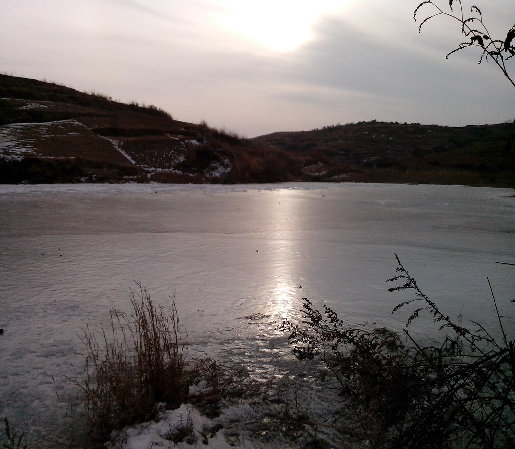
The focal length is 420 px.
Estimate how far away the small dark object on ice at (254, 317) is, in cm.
364.1
